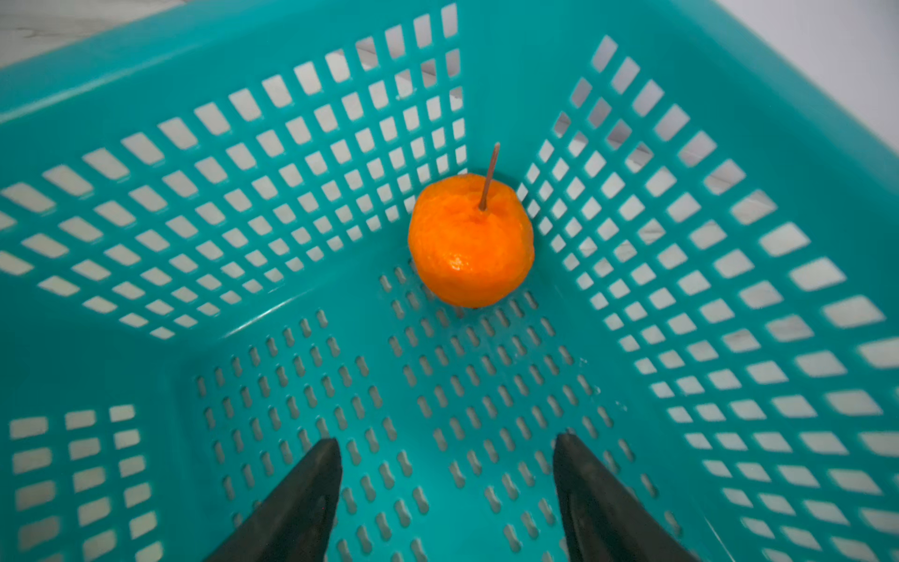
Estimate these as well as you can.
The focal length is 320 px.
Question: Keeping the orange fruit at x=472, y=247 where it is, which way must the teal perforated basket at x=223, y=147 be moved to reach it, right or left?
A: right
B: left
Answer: A: right

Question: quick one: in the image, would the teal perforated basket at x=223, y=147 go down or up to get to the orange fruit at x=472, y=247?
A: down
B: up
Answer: A: down

